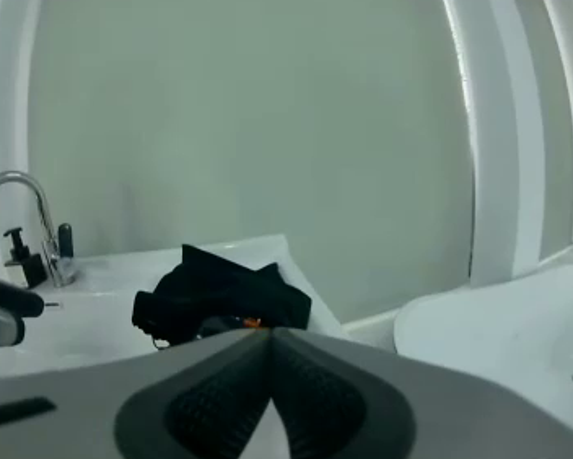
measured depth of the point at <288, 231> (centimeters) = 71.9
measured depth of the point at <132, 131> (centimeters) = 56.4
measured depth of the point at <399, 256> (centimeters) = 82.7
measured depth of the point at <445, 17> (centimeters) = 69.0
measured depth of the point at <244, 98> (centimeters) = 61.3
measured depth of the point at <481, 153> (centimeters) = 79.6
